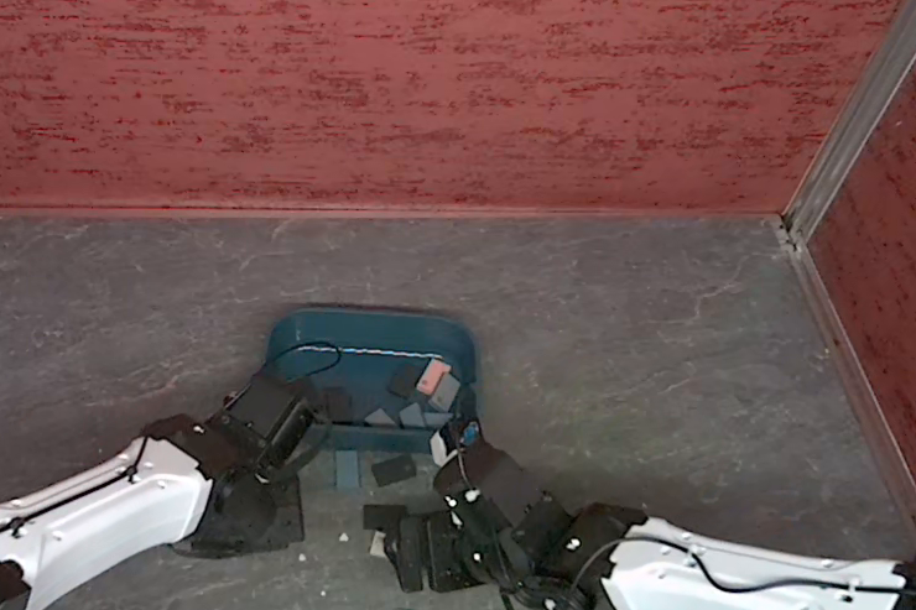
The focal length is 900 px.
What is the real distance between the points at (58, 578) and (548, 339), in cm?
74.0
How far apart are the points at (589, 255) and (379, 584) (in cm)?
54.3
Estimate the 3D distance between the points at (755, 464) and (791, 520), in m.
0.069
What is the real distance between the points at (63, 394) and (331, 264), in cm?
37.7
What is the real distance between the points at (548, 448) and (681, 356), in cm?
22.4
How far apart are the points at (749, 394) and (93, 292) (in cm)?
81.4
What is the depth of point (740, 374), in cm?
107.7
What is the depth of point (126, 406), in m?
1.049
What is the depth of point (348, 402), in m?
1.032
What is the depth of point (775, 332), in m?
1.125
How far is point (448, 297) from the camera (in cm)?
114.5
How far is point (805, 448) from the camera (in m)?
1.014
